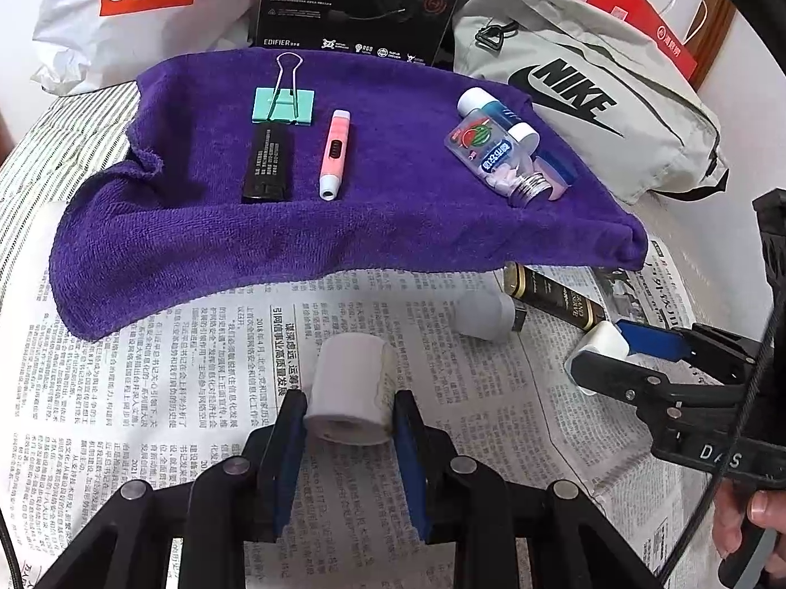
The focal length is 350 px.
Give me the width of the white roll at (355, 383), please. No need to be exact. Approx. 1 inch.
the depth at the pink pen? No need to be exact. Approx. 7 inches.
